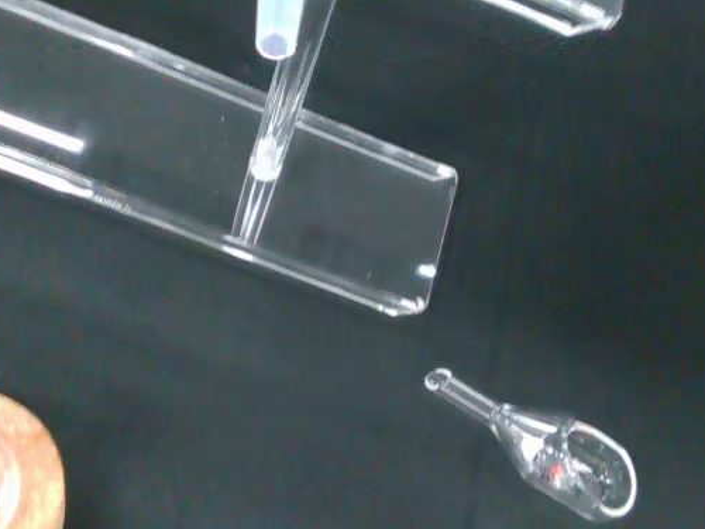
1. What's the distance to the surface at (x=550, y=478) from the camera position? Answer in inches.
15.4 inches
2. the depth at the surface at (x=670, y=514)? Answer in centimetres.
40.7 centimetres
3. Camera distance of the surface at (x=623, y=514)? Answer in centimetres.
39.9 centimetres
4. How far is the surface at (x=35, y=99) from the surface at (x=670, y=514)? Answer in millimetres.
364 millimetres
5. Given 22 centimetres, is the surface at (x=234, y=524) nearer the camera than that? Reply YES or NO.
NO
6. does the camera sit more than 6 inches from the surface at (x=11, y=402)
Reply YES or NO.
YES
